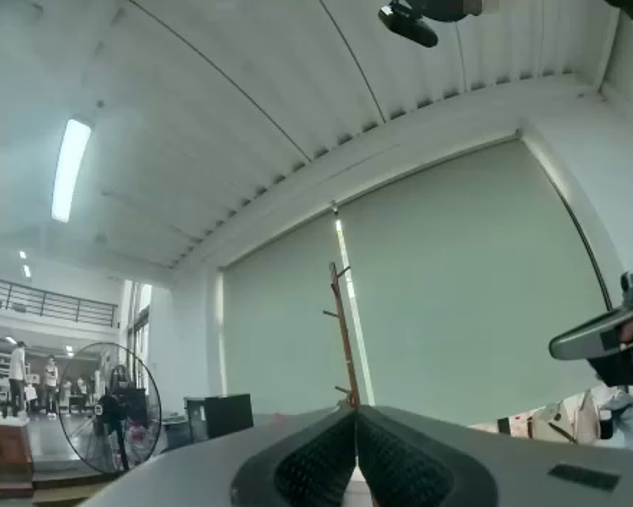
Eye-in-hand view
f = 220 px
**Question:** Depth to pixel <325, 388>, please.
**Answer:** approx. 155 cm

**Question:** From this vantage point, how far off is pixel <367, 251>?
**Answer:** approx. 177 cm

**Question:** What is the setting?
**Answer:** A large, high-ceilinged indoor room

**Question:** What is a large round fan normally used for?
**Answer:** It is used to move air around and cool a space.

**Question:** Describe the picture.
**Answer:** A wide-angle view past dark gripper jaws shows a wooden coat stand in front of large pale blinds, with a round fan and some people or mannequin-like figures to the left.

